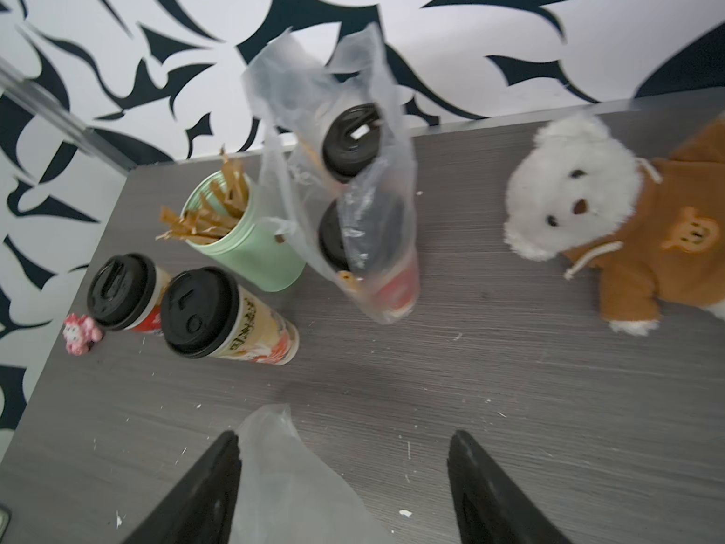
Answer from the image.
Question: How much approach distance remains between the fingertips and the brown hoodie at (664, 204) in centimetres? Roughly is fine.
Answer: 22 cm

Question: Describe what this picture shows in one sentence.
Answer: A gripper is above a dark wood-grain table holding lidded paper cups, some in a clear plastic bag, a light green container with brown strips in it, a small pink figure and a white teddy bear in brown clothing, against a black-and-white patterned wall.

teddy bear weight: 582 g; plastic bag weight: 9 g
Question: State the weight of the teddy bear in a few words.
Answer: 582 g

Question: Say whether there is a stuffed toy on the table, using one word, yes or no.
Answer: Yes

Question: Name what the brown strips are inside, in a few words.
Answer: a light green container

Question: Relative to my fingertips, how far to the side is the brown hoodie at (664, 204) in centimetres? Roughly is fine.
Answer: right 29 cm

